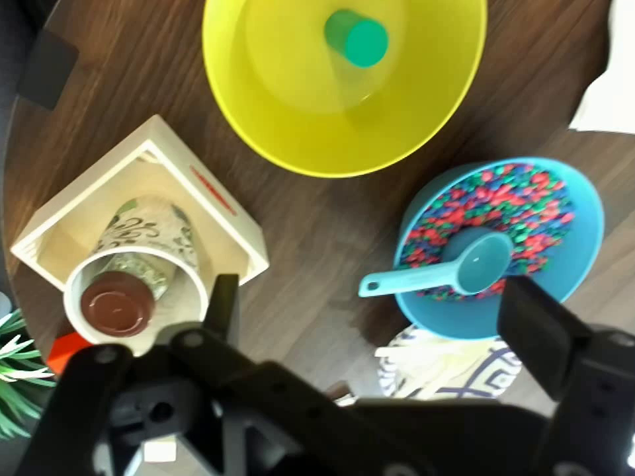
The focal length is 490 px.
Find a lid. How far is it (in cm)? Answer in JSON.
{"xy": [116, 299], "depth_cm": 29.6}
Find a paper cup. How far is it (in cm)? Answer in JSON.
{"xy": [149, 229], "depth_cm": 32.7}
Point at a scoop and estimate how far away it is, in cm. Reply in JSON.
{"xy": [472, 266], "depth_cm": 41.5}
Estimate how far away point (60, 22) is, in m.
0.33
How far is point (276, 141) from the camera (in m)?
0.34
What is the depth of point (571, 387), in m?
0.09
